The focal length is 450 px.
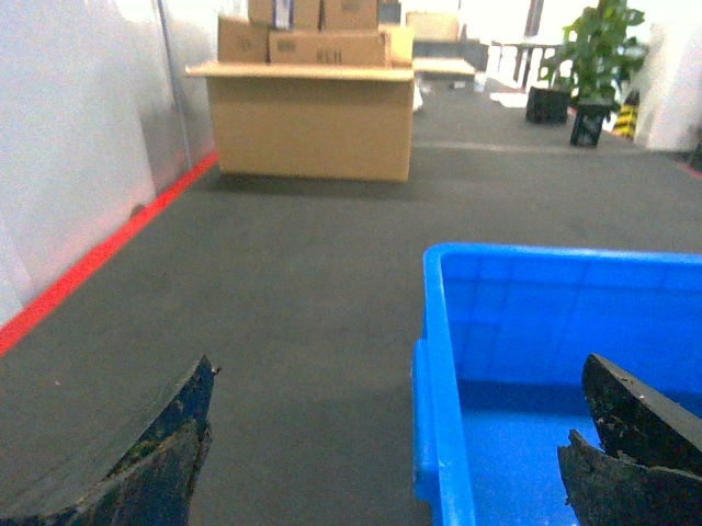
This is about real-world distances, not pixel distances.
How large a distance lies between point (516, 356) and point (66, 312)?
573 mm

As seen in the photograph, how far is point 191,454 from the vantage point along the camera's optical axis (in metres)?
0.09

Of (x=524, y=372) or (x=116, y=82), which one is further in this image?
(x=116, y=82)

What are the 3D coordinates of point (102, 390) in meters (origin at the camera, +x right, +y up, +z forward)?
(-0.277, -0.127, 0.474)

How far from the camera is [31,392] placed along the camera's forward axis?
1.543 feet

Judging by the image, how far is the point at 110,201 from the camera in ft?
2.71

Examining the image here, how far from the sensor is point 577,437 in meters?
0.10

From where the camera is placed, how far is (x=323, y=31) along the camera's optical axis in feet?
3.56

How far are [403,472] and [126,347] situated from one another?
1.186 feet

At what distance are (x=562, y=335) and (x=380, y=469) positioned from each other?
8.37 inches

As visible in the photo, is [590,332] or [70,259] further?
[70,259]

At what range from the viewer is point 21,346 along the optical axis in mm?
535

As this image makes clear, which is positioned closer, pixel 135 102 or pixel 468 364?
pixel 468 364

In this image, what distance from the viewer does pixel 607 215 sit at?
916 mm

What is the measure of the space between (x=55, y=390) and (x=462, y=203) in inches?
30.60

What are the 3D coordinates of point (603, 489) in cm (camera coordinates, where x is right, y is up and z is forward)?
(4.7, -4.2, 8.6)

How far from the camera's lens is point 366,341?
548 millimetres

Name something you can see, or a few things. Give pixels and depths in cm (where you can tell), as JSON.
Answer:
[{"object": "dark carpet floor", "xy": [296, 285], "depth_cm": 66.1}, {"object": "potted plant", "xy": [599, 49]}]
